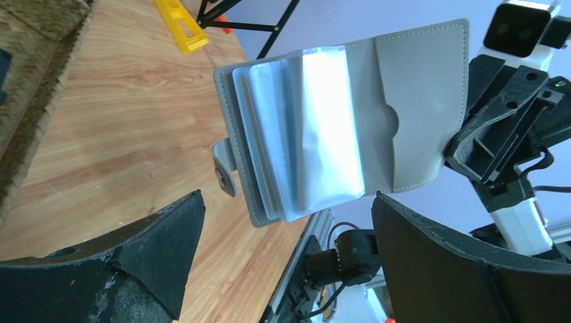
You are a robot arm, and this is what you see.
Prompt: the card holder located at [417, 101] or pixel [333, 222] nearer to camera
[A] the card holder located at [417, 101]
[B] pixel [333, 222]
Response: [A] the card holder located at [417, 101]

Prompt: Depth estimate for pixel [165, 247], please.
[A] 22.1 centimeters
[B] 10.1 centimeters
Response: [B] 10.1 centimeters

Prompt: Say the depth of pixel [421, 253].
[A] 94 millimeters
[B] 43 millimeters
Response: [A] 94 millimeters

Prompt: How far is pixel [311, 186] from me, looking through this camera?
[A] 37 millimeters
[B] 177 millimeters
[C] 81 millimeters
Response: [B] 177 millimeters

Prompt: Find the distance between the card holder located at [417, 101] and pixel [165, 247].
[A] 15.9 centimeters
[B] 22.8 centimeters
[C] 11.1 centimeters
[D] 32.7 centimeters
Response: [A] 15.9 centimeters

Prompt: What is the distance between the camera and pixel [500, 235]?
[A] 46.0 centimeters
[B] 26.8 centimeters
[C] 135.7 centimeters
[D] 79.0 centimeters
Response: [A] 46.0 centimeters

